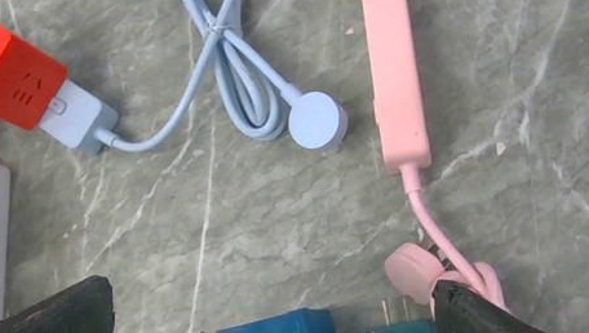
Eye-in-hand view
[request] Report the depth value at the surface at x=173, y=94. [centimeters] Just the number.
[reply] 44.7
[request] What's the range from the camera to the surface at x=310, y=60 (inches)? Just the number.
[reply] 16.4
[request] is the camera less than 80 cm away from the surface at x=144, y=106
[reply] Yes.
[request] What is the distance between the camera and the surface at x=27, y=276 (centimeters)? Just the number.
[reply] 45.2
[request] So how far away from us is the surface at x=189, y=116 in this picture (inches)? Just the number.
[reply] 17.2
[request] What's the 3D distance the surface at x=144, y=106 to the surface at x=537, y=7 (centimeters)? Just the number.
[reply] 29.5
